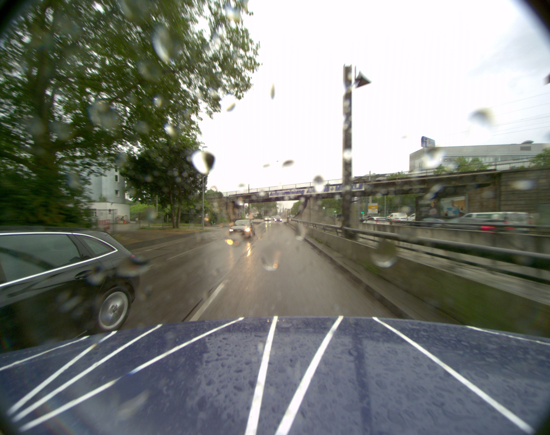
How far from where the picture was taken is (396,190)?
1183 inches

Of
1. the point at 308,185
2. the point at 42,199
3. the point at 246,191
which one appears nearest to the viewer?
the point at 42,199

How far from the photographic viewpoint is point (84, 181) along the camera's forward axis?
42.1ft

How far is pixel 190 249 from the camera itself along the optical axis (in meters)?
10.7

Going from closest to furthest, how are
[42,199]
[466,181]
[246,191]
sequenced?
1. [42,199]
2. [466,181]
3. [246,191]

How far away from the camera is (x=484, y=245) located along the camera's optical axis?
369 inches

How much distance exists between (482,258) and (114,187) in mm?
50978

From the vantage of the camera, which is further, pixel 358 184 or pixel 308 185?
pixel 308 185

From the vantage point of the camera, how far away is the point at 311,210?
3418 cm

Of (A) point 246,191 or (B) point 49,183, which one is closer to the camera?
(B) point 49,183

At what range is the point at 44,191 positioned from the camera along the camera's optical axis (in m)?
10.7

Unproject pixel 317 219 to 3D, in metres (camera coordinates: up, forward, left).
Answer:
(0.06, 34.23, -7.42)

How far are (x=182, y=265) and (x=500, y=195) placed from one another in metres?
31.1

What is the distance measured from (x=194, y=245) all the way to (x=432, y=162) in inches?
3652

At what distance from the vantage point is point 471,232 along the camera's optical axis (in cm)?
1144

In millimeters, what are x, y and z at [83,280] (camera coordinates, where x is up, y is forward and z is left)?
(-731, 2314, 2312)

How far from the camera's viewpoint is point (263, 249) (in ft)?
32.7

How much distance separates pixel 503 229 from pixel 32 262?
14.7m

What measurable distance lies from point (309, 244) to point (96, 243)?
30.3 feet

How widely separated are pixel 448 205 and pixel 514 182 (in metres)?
6.32

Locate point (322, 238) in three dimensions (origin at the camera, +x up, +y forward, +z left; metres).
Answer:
(-0.94, 9.71, -2.35)

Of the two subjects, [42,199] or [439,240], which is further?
[439,240]

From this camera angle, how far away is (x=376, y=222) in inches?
797
